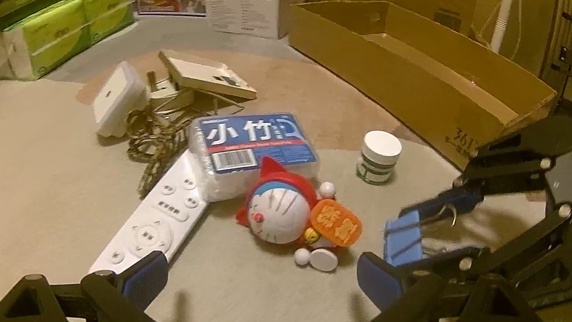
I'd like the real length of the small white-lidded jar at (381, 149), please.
~42 mm
